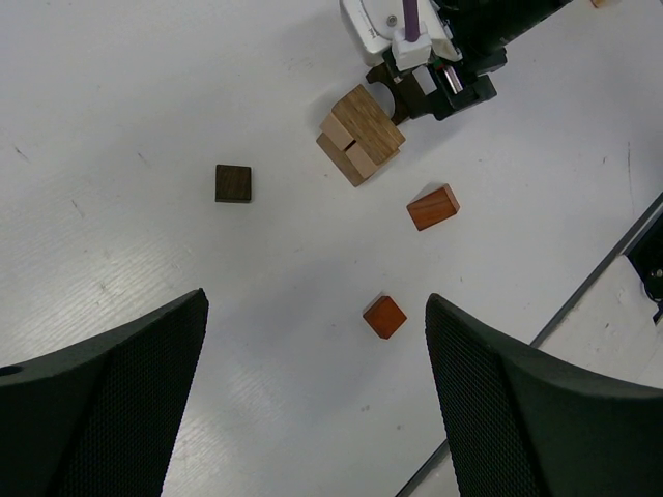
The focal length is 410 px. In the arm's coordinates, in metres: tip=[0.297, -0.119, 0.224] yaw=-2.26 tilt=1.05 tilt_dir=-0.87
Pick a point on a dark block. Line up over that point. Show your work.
Dark block: at (233, 178)
Where the gripper would land: (249, 304)
Offset right in the image ~ -0.020 m
Offset up in the image ~ 0.107 m
Image right, in the arm's axes = (cos(yaw), sin(yaw)) = (cos(-2.26), sin(-2.26)) = (-0.636, -0.772)
Image up, in the arm's axes = (-sin(yaw), cos(yaw)) = (0.772, -0.636)
Move = offset right * image right + offset up * image up = -0.020 * (-0.636, -0.772) + 0.107 * (0.772, -0.636) = (0.095, -0.053) m
Goal = tip + move = (0.297, -0.119) + (0.095, -0.053) = (0.392, -0.172) m
Length of the move = sqrt(0.095**2 + (-0.053)**2) = 0.109 m
Lined up to begin with (within 0.02 m)? 0.109 >= 0.02, so no
